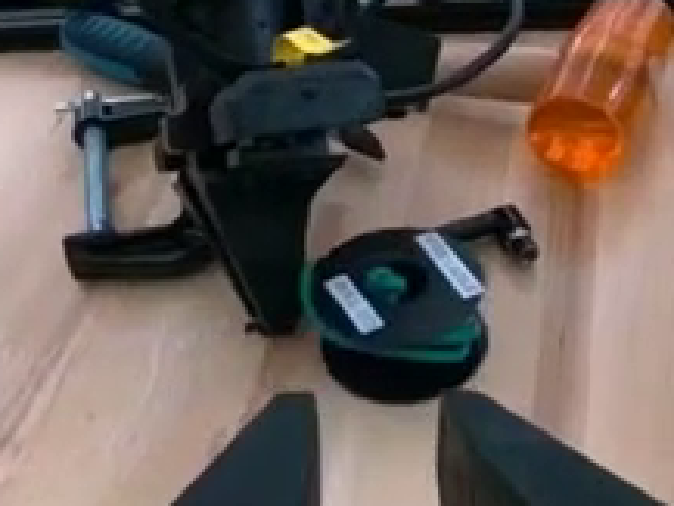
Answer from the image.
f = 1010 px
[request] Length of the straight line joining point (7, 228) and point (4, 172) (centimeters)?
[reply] 5.5 centimeters
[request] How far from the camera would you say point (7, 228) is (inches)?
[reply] 20.7 inches
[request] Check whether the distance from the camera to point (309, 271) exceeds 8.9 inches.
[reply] yes
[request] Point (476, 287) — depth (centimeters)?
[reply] 39.3 centimeters
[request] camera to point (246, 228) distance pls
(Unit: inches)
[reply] 16.1 inches
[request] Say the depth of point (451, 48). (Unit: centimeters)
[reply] 55.4 centimeters
